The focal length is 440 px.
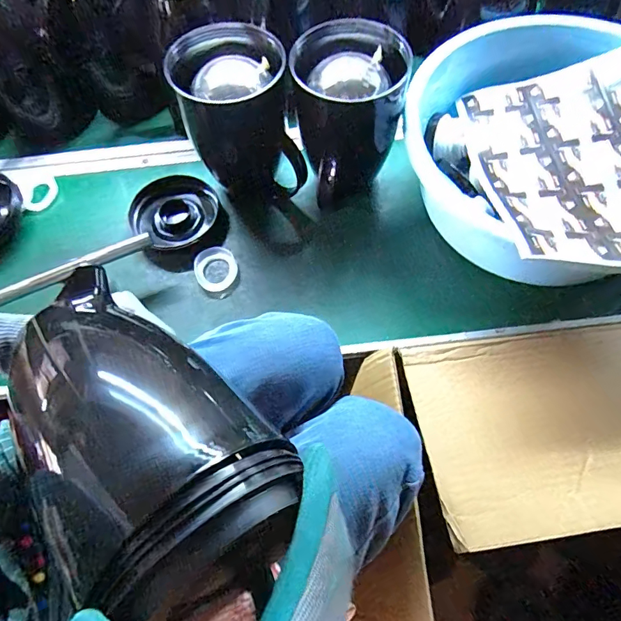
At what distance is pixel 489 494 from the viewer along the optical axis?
1.377 ft

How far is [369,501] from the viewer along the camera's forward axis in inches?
13.21

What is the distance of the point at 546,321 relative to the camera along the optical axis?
53.3 centimetres

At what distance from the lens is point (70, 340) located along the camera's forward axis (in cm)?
31.4

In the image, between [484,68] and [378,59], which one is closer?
[378,59]

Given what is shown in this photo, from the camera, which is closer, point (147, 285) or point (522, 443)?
point (522, 443)

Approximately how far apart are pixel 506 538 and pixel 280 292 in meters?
0.356

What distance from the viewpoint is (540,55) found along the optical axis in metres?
0.587

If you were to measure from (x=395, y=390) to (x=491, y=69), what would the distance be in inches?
18.23

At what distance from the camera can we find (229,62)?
1.639ft

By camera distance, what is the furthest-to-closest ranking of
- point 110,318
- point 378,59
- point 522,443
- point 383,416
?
point 378,59 → point 522,443 → point 383,416 → point 110,318

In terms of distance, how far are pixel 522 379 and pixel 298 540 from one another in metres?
0.361

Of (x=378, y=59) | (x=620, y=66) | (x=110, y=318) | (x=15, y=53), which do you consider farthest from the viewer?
(x=15, y=53)

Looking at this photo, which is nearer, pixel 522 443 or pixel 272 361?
pixel 272 361

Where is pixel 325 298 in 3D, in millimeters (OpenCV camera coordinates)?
(19, -16, 560)

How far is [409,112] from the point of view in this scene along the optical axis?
1.656 feet

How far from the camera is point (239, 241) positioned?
595 mm

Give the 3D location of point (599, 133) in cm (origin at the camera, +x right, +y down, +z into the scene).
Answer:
(34.5, -21.1, 52.4)

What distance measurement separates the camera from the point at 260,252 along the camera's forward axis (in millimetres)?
591

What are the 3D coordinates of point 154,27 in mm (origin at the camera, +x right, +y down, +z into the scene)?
(-210, -382, 594)

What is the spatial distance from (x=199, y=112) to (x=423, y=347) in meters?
0.398

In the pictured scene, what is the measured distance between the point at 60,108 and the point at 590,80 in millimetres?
783

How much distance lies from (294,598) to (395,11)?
0.706m
